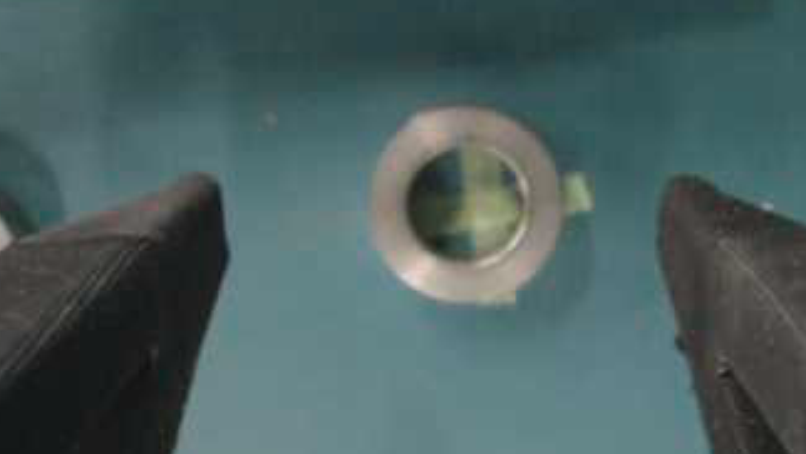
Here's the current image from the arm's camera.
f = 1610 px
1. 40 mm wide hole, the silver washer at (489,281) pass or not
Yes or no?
Yes
